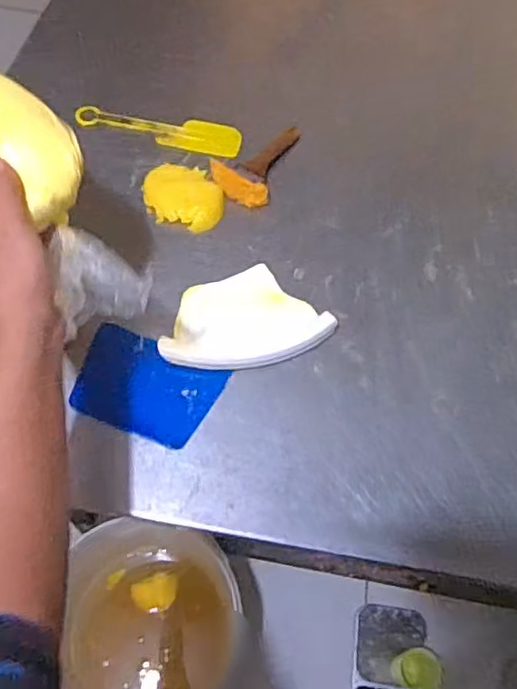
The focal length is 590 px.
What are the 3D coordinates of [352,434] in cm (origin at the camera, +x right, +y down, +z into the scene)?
(8.6, 8.1, 54.5)

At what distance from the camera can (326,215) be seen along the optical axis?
669 mm

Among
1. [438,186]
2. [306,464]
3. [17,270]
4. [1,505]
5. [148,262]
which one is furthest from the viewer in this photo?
[438,186]

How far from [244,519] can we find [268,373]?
0.442 feet

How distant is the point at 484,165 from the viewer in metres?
0.724

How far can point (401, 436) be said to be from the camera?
54.7cm

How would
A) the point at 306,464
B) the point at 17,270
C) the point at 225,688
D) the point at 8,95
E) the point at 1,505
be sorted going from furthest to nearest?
the point at 225,688 → the point at 306,464 → the point at 8,95 → the point at 17,270 → the point at 1,505

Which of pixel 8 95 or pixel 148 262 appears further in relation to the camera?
pixel 148 262

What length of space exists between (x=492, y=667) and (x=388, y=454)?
3.078ft

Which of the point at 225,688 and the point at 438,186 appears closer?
the point at 438,186

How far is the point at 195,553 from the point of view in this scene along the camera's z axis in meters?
1.234

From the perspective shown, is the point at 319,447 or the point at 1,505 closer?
the point at 1,505

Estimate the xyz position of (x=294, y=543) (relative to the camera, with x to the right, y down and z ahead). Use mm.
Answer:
(30, 165, 499)

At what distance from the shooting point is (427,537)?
1.670 ft

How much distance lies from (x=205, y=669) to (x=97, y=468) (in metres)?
0.874

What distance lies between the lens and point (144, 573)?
3.934 feet

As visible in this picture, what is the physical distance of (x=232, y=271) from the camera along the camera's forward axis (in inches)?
24.15

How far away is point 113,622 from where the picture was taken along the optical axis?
1.169 m

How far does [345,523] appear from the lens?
20.06 inches

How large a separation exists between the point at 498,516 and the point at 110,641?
3.009ft

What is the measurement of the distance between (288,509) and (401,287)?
0.860 ft

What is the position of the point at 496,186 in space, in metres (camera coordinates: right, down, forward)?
(0.281, -0.187, 0.698)

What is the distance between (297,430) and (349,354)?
0.094 m
